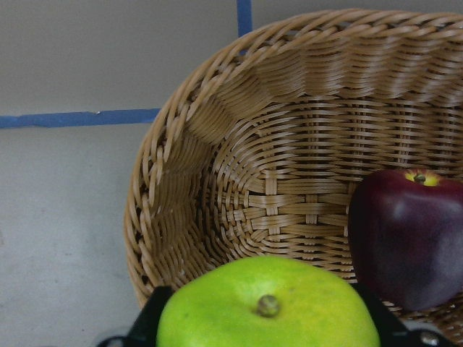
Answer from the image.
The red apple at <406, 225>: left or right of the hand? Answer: right
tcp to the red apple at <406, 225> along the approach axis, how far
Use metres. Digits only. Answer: 0.045
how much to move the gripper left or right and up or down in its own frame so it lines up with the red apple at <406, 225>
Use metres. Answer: 0.092 right, 0.021 up
